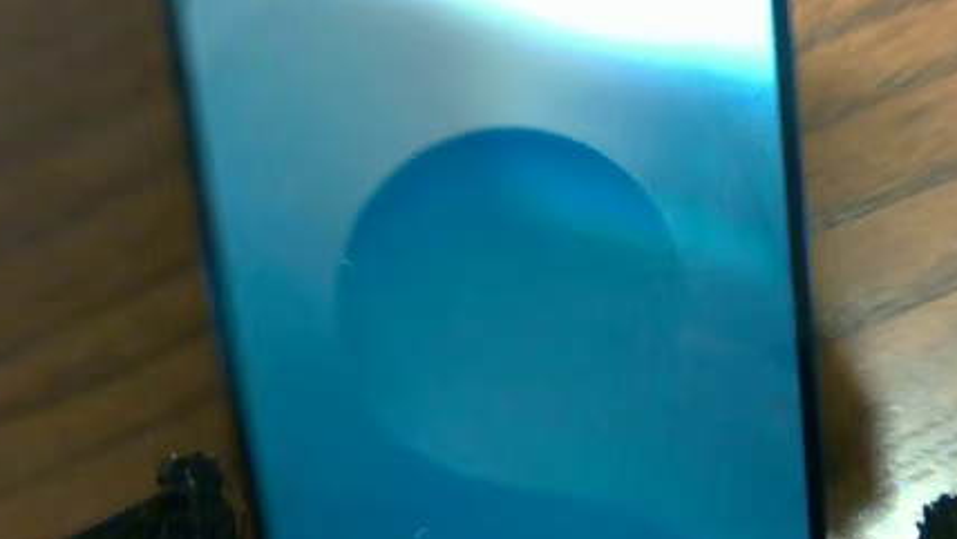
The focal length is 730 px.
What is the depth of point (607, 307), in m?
0.09
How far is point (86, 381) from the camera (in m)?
0.10
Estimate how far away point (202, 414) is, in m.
0.10
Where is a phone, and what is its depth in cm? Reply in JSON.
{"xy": [486, 72], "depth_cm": 9.0}
